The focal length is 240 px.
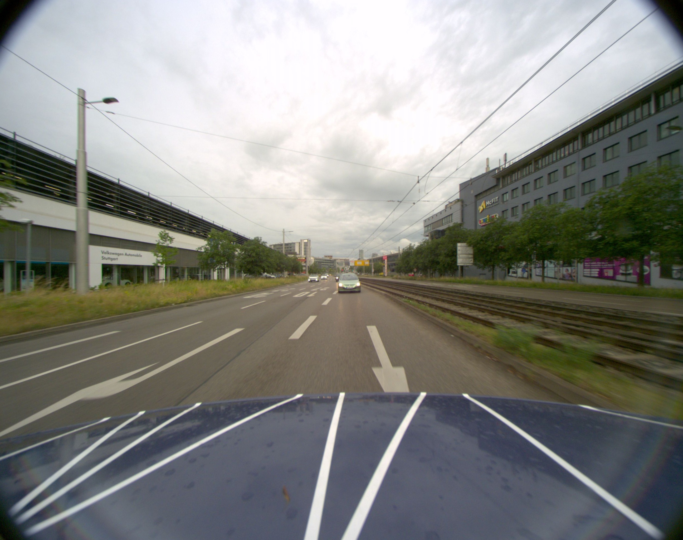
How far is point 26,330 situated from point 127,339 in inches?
128

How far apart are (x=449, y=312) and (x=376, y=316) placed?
11.2ft

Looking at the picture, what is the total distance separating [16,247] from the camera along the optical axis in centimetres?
1863

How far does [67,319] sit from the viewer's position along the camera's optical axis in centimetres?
822

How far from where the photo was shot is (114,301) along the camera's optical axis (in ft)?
38.1

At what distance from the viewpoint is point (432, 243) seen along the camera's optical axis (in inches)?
2099

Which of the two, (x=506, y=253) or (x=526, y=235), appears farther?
(x=506, y=253)

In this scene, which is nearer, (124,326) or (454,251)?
(124,326)

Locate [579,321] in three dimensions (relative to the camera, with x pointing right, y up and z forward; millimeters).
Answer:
(7364, -1504, 7449)

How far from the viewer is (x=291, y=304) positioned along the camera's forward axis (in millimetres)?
12644

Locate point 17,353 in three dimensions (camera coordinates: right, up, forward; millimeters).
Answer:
(-7717, -1914, 5693)

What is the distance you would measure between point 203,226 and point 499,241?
57.5 metres

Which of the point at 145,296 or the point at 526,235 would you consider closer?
the point at 145,296

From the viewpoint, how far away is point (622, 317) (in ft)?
26.6

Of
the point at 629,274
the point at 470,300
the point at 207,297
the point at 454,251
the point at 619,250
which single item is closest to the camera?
the point at 470,300

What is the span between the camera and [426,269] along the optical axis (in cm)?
6028

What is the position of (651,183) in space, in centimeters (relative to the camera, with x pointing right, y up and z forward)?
(2351, 677, 1826)

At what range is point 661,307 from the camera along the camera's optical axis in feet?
37.4

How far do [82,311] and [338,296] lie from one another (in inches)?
473

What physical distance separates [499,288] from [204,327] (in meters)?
28.4

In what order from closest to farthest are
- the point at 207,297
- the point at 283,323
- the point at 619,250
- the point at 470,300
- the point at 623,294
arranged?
the point at 283,323 → the point at 470,300 → the point at 207,297 → the point at 623,294 → the point at 619,250

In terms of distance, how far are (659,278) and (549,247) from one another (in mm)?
13680

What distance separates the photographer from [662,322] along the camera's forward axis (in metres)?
7.28
